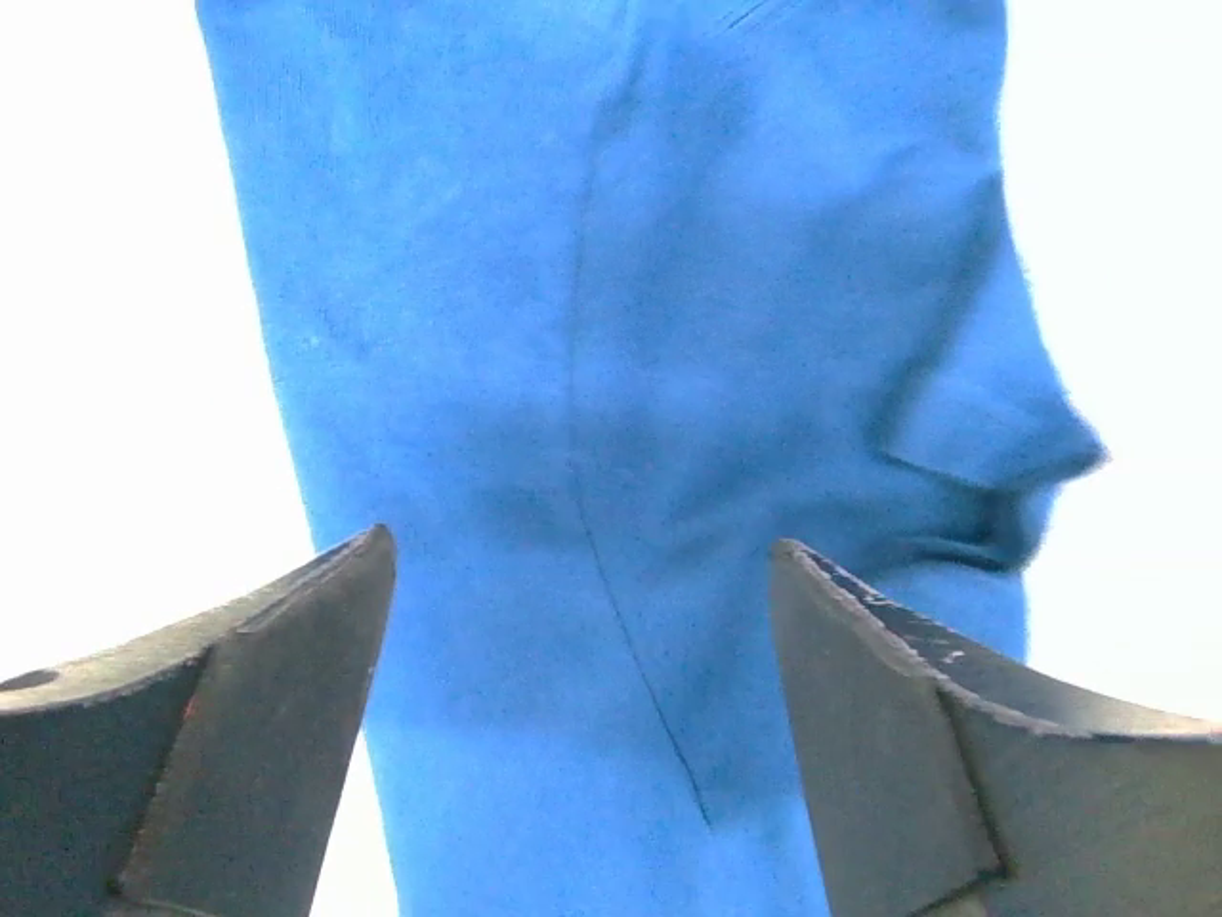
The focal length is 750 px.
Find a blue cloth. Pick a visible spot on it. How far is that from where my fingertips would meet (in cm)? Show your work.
Where the fingertips would meet: at (578, 552), depth ≈ 14.9 cm
Blue cloth: at (642, 291), depth ≈ 19.3 cm
Ahead = object depth - fingertip depth = 19.3 - 14.9 = 4.4 cm
Right of the fingertips ≈ 1.5 cm
Down from the fingertips ≈ -6.2 cm
Distance = sqrt(ahead^2 + right^2 + down^2) = sqrt(4.4^2 + 1.5^2 + (-6.2)^2) = 7.7 cm
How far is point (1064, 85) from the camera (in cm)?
19.4
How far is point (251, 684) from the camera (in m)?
0.09
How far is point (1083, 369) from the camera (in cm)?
20.9
